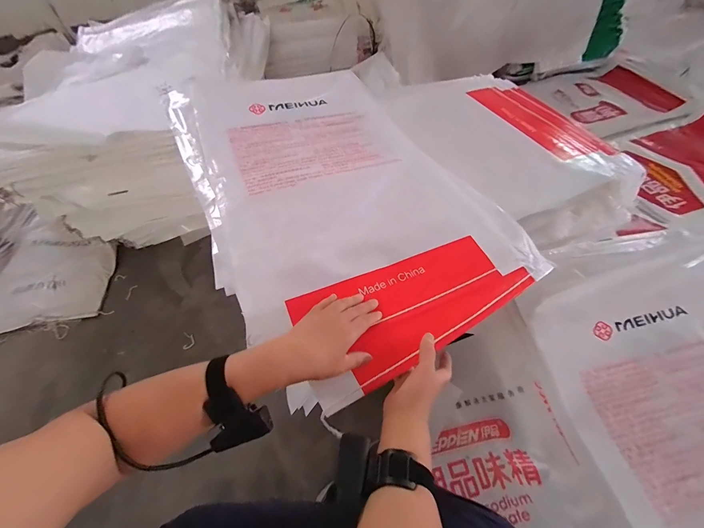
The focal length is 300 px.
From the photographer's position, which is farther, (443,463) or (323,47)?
(323,47)

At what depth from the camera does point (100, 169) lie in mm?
849

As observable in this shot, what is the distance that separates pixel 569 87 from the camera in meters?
1.66

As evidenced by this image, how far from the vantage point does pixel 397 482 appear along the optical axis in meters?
0.32

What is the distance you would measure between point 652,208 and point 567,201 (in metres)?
0.77

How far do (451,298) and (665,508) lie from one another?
23.48 inches

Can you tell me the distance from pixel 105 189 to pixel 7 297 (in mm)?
686

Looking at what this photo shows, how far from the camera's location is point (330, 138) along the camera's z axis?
79.6 centimetres

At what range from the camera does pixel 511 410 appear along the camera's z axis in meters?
0.72

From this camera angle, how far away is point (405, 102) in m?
0.94

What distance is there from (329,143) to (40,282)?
118.8cm

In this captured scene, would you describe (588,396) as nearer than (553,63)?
Yes

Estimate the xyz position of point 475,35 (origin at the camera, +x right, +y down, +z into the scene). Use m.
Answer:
(0.566, -1.051, 1.400)

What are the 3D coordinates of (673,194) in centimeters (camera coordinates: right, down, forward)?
(121.9, -26.4, 115.2)

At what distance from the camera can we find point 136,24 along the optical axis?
134.3 cm

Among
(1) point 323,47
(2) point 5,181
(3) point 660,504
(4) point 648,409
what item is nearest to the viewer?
(3) point 660,504

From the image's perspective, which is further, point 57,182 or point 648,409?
point 57,182

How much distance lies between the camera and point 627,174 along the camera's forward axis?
679mm

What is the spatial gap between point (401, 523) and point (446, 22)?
68.77 inches

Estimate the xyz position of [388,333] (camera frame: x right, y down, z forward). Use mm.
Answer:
(60, 114, 498)

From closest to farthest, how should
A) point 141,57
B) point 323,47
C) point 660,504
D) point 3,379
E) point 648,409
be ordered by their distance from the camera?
point 660,504 → point 648,409 → point 3,379 → point 141,57 → point 323,47

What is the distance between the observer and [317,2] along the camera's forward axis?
1926mm

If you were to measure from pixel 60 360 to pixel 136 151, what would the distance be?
0.75m
